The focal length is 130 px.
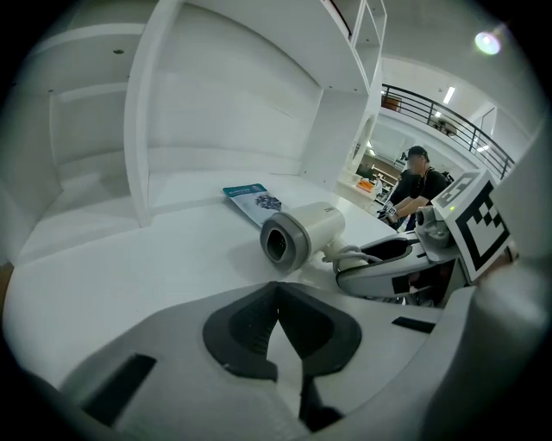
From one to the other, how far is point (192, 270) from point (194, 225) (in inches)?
3.06

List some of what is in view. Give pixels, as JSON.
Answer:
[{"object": "person", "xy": [418, 185]}]

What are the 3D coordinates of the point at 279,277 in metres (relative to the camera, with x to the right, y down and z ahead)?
(0.005, 0.072, 0.152)

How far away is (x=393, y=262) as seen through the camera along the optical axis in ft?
0.306

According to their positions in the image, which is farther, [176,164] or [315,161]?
[315,161]

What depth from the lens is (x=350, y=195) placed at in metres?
1.057

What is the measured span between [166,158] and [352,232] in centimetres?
53.8

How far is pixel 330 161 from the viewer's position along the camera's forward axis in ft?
1.936

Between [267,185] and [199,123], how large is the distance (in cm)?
28.0

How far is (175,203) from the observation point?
0.648 ft

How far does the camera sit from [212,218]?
0.201m

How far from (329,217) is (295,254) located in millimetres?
68

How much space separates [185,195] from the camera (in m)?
0.225

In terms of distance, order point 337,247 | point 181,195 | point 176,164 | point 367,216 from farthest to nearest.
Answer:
point 367,216, point 176,164, point 181,195, point 337,247

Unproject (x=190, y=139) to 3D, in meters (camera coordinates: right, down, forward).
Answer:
(-0.245, -0.229, 0.300)

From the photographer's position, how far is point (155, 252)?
0.118m

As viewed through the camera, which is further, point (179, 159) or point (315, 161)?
point (315, 161)

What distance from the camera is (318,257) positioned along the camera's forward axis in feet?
0.657
